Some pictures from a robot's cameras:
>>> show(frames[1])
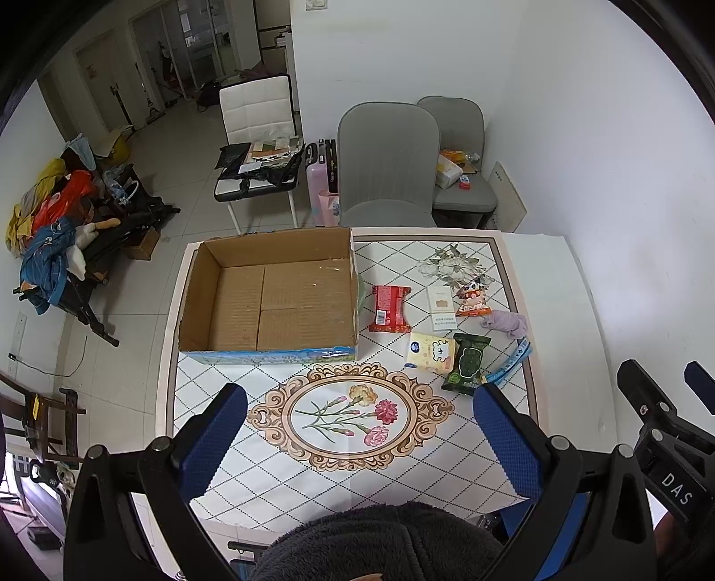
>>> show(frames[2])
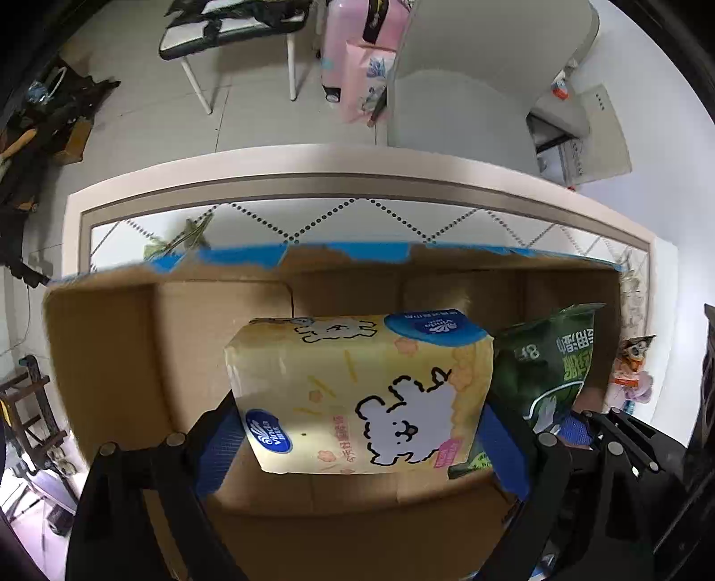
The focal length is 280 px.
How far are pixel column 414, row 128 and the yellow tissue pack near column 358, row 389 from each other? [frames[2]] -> Roughly 58.1 cm in a straight line.
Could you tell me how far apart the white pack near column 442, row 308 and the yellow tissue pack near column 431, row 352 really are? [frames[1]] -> approx 12.4 cm
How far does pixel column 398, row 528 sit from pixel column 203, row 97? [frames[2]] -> 127.0 cm or so.
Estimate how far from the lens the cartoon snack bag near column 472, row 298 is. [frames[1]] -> Roughly 57.2 cm.
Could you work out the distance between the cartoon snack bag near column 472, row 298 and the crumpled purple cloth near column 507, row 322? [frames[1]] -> It's about 9.9 cm.
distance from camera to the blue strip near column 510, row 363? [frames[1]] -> Approximately 52.8 cm.
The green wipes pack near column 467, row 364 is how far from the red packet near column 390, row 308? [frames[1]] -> Estimated: 20.0 cm.
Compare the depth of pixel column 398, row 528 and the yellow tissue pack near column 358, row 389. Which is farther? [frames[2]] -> Pixel column 398, row 528, I'd say.
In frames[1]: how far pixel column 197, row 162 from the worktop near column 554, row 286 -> Looks like 284.6 cm.
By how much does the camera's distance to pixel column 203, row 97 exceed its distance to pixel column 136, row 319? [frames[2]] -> 52.3 cm.
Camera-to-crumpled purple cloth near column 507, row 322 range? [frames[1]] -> The camera is 55.0 cm from the crumpled purple cloth near column 507, row 322.
